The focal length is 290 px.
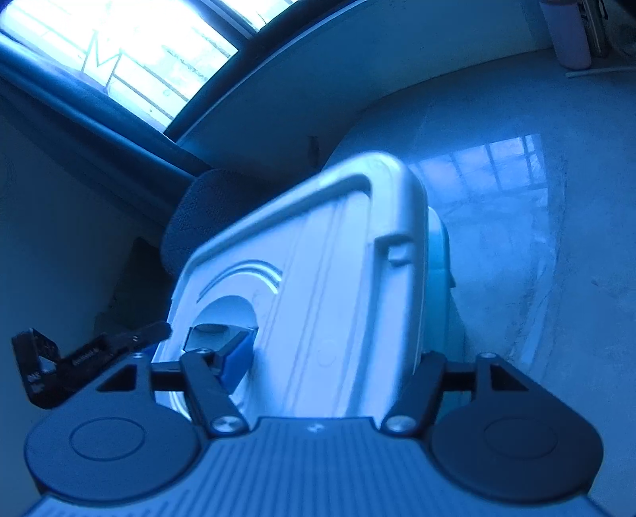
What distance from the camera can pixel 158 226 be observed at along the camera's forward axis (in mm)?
1154

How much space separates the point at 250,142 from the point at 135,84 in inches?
25.50

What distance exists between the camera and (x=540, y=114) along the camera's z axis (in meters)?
0.33

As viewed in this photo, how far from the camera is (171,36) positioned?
700 millimetres

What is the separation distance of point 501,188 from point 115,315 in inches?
59.93

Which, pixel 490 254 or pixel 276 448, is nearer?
pixel 276 448

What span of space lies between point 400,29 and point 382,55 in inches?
3.33

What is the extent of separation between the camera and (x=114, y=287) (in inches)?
50.61

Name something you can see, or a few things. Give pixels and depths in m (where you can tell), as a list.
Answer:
- box (441, 254)
- lid (318, 286): 0.131 m

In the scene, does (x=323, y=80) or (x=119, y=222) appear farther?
(x=119, y=222)

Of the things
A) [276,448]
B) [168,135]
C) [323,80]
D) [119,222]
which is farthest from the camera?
[119,222]

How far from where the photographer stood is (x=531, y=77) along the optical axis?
1.182 feet

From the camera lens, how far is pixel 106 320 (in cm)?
110.0

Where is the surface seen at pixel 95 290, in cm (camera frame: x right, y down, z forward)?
(-115.6, 14.1, 121.5)

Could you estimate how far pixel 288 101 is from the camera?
2.446 ft

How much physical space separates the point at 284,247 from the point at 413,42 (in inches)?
24.81

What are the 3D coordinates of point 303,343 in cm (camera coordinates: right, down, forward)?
(-0.5, 3.3, 11.9)

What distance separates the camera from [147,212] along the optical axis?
106.7 cm
